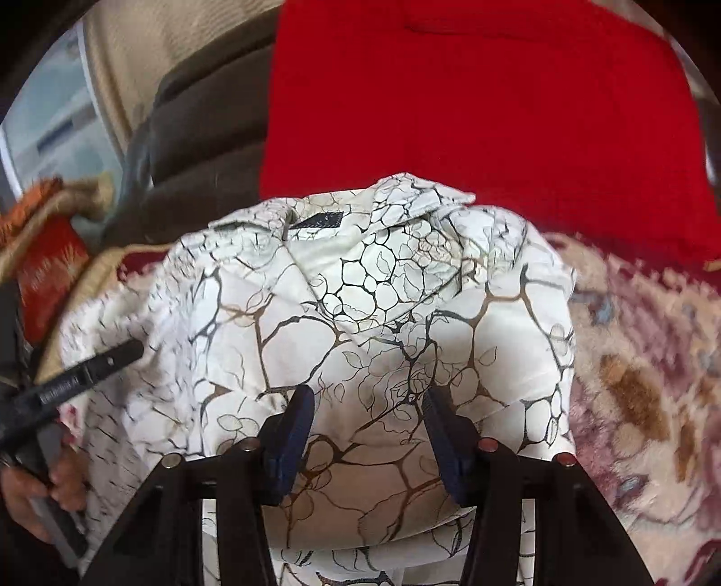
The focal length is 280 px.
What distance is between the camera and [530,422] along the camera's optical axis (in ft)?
0.319

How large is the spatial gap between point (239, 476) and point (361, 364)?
114 mm

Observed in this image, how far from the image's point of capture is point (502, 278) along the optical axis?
0.144 metres

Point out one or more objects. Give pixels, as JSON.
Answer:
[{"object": "patterned sofa cover", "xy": [640, 361]}]

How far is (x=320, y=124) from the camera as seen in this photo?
0.350 meters

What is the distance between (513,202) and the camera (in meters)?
0.286

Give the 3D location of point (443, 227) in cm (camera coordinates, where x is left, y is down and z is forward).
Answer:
(-6.3, -6.7, 20.4)

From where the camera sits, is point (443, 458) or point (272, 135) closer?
point (443, 458)

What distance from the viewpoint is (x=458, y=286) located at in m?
0.174

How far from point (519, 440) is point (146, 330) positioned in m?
0.306

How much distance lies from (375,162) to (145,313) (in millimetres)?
339

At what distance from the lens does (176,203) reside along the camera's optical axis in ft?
1.566

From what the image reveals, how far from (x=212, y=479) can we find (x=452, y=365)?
0.408ft

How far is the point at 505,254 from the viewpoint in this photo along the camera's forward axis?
16.4 cm

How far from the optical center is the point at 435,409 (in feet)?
0.329

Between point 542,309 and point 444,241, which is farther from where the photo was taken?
point 444,241

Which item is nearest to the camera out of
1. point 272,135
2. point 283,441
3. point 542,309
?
point 283,441

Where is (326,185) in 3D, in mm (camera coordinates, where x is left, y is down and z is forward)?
(51, -185, 368)
